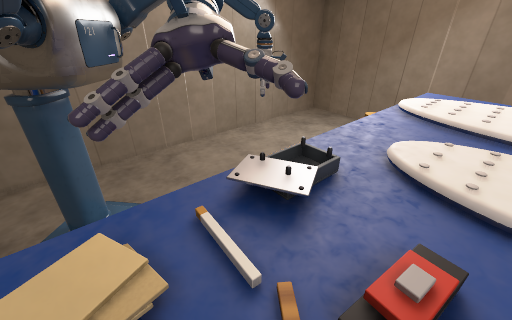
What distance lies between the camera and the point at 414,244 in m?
0.384

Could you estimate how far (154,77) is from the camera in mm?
257

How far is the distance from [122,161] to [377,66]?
119.75 inches

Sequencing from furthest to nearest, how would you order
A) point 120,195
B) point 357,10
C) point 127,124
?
point 357,10, point 127,124, point 120,195

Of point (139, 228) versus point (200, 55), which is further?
point (139, 228)

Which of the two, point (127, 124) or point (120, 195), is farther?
point (127, 124)

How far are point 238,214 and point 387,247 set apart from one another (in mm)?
254

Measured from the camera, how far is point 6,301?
0.835 ft

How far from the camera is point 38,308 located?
0.248 m

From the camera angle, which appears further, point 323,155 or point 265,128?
point 265,128

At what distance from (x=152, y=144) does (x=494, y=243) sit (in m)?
2.472

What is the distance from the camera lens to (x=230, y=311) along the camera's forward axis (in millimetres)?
292

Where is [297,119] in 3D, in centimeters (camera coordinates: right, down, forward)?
(57.3, -56.0, 329.7)

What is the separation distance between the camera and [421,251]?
32.9 cm

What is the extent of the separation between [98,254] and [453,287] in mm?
427

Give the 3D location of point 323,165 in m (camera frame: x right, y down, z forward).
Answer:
(0.150, 0.012, 0.529)

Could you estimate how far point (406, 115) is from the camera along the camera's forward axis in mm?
981

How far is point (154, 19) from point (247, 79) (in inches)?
44.96

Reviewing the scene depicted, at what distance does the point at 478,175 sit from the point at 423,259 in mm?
337

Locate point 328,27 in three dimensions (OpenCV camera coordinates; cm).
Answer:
(98.5, -180.1, 324.4)

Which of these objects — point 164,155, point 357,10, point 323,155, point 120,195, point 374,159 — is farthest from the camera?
point 357,10

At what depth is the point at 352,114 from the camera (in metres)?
3.356

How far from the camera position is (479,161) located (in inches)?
21.96
